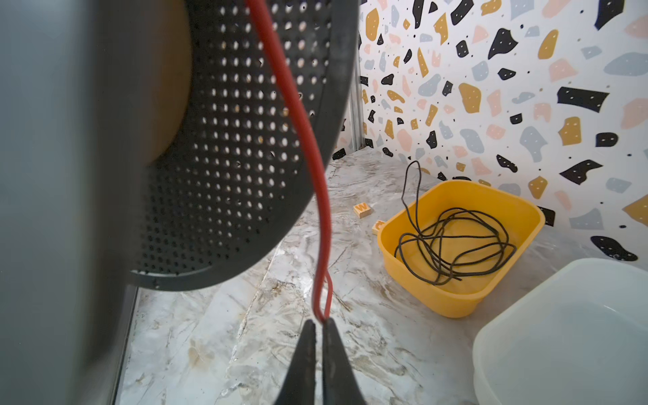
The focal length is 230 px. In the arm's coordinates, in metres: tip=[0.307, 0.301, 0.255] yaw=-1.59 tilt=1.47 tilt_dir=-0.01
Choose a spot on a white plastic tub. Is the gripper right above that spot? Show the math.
White plastic tub: pixel (563, 348)
Where the gripper would land: (316, 330)
Error right in the image ≈ 0.256 m
Error up in the image ≈ 0.082 m, after correcting for the viewing angle (in raw pixels, the point is below the landing spot)
Image right, in the arm's axes = (cos(yaw), sin(yaw)) = (cos(-1.59), sin(-1.59)) = (-0.019, -1.000)
Image up, in the arm's axes = (-sin(yaw), cos(yaw)) = (1.000, -0.019)
Move = error right × image right + error up × image up = 0.256 × (-0.019, -1.000) + 0.082 × (1.000, -0.019) = (0.077, -0.258) m
Goal = tip + move = (0.307, 0.301) + (0.077, -0.258) = (0.384, 0.043) m
Distance to move = √(0.077² + (-0.258)²) = 0.269 m
Lined up (within 0.02 m)? 0.269 ≥ 0.02, so no
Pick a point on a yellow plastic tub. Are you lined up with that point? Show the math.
Yellow plastic tub: pixel (453, 300)
Where the gripper would land: (316, 330)
Error right in the image ≈ 0.141 m
Error up in the image ≈ 0.118 m
Image right, in the arm's axes = (cos(yaw), sin(yaw)) = (cos(-1.59), sin(-1.59)) = (-0.019, -1.000)
Image up, in the arm's axes = (-sin(yaw), cos(yaw)) = (1.000, -0.019)
Move = error right × image right + error up × image up = 0.141 × (-0.019, -1.000) + 0.118 × (1.000, -0.019) = (0.115, -0.143) m
Goal = tip + move = (0.307, 0.301) + (0.115, -0.143) = (0.422, 0.158) m
Distance to move = √(0.115² + (-0.143)²) = 0.184 m
Lined up (within 0.02 m)? 0.184 ≥ 0.02, so no
